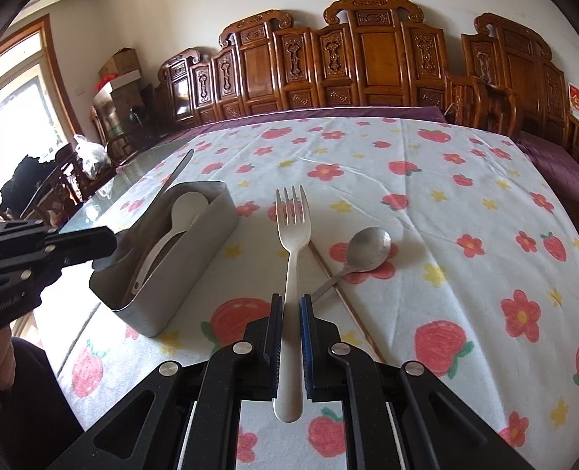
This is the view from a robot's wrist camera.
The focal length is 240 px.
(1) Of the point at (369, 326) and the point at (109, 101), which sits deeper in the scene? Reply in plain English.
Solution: Ranking the point at (369, 326) and the point at (109, 101) by depth, the farther comes out as the point at (109, 101).
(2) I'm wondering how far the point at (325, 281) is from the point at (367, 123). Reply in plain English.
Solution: The distance of the point at (367, 123) from the point at (325, 281) is about 46.3 cm.
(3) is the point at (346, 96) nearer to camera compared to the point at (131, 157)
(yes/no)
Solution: yes
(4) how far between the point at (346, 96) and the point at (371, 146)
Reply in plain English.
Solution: A string stretched from the point at (346, 96) to the point at (371, 146) would measure 86.9 cm.
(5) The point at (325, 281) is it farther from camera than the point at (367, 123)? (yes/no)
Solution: no
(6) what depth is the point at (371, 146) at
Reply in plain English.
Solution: The image puts the point at (371, 146) at a depth of 41.0 cm.
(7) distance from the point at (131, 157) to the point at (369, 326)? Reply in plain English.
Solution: Between the point at (131, 157) and the point at (369, 326), the distance is 183.8 cm.
